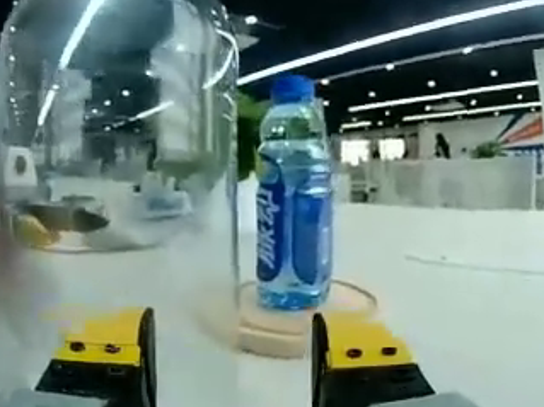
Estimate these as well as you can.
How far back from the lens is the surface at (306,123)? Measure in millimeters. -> 308
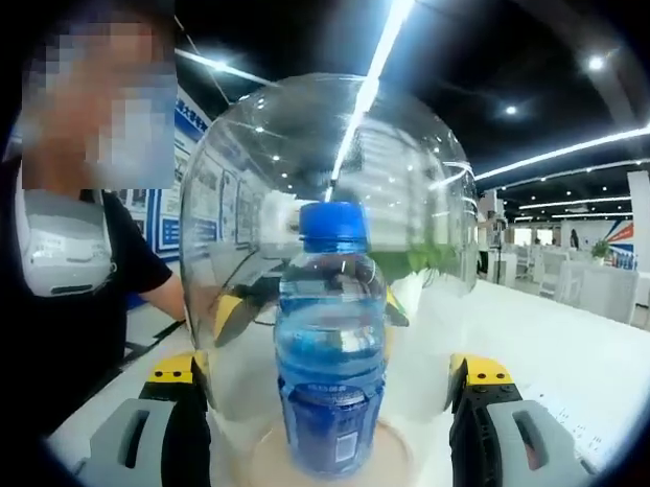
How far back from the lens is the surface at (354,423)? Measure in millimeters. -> 96
